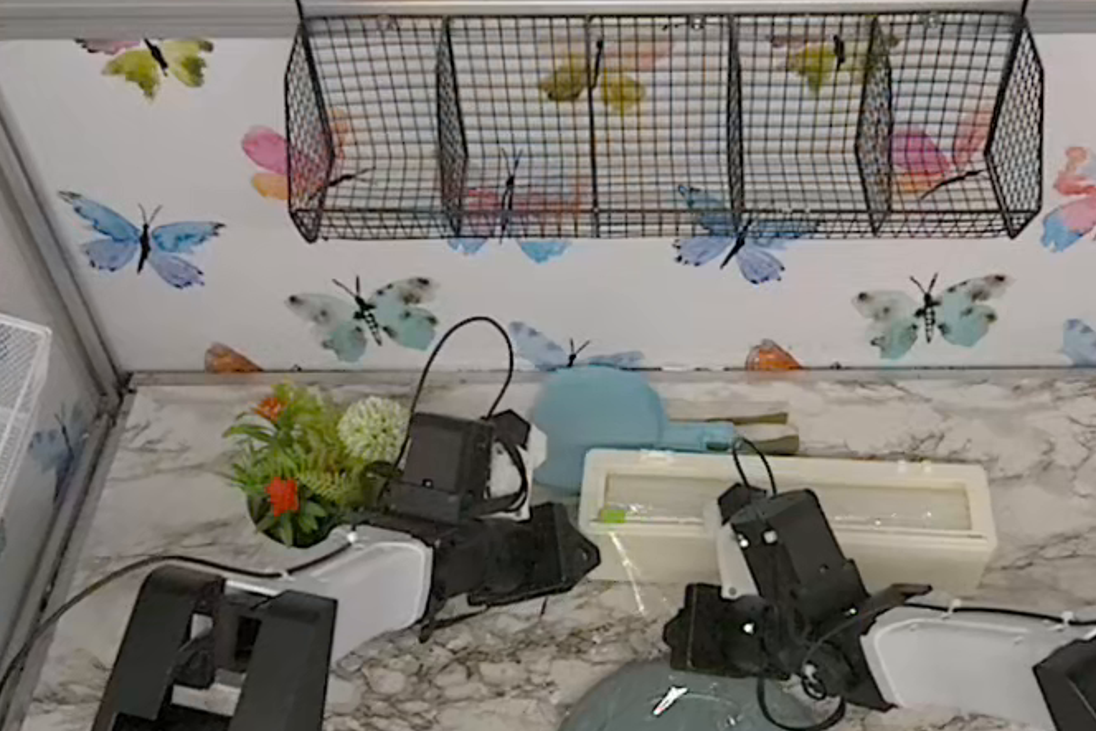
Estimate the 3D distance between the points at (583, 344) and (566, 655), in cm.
35.8
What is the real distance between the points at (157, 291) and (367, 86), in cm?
33.7
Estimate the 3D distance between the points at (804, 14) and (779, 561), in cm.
42.0
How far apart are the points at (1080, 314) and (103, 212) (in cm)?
92.5
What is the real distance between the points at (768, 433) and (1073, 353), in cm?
33.8
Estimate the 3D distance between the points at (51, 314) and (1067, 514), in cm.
96.0
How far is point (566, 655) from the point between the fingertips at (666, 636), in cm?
8.4
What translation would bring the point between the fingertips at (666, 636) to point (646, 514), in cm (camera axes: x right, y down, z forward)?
-1.6, -10.1, 0.9
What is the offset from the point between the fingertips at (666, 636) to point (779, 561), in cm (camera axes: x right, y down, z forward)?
7.3, -7.1, -18.4
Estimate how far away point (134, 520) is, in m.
1.13
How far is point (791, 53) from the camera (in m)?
0.96
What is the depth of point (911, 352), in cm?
125.5
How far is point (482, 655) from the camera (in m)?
1.03
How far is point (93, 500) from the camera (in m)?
1.18
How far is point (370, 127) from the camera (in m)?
1.02
